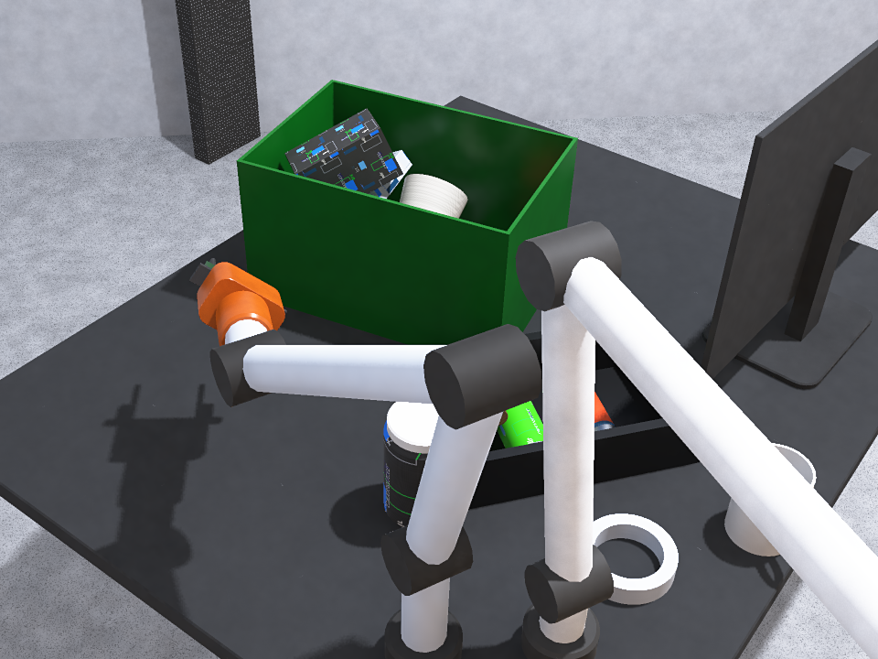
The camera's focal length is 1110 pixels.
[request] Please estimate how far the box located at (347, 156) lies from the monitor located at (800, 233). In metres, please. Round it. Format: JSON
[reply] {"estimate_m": 0.6}
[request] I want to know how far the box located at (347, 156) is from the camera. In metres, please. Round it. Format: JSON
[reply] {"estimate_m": 1.5}
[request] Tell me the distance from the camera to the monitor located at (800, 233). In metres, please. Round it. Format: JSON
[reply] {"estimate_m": 1.4}
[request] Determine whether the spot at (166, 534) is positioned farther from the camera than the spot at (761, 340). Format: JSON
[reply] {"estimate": false}
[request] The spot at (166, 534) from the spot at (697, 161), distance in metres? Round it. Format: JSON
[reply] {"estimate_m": 2.5}
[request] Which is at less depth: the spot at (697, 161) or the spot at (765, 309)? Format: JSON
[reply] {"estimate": "spot at (765, 309)"}
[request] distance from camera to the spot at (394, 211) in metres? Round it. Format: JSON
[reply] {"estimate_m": 1.4}
